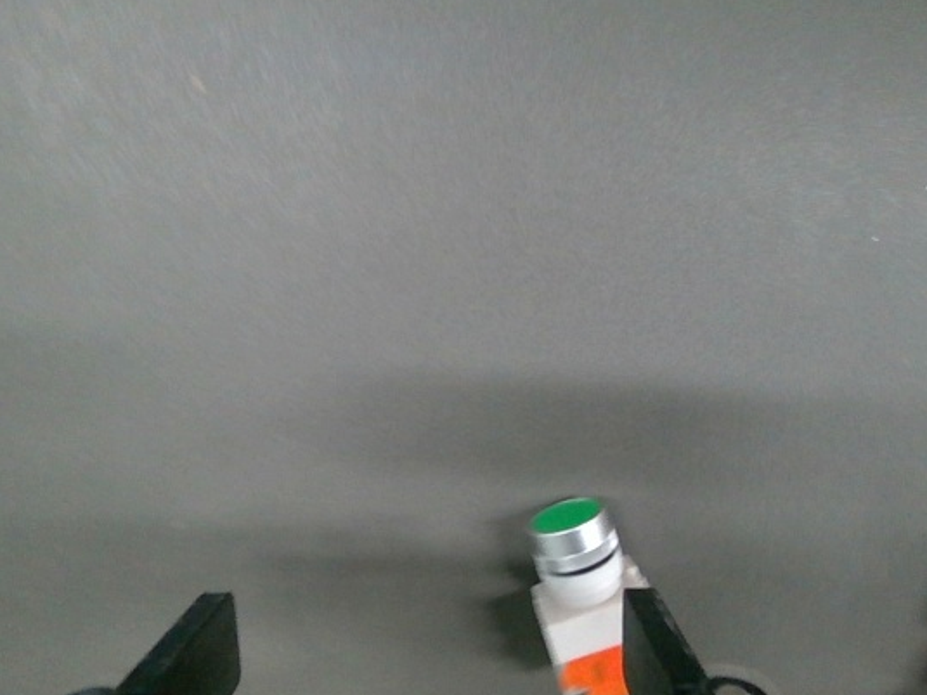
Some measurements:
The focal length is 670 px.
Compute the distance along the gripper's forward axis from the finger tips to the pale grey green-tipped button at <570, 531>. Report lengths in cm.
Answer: 5.5 centimetres
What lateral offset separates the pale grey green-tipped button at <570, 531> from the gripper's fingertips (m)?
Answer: 0.041 metres right
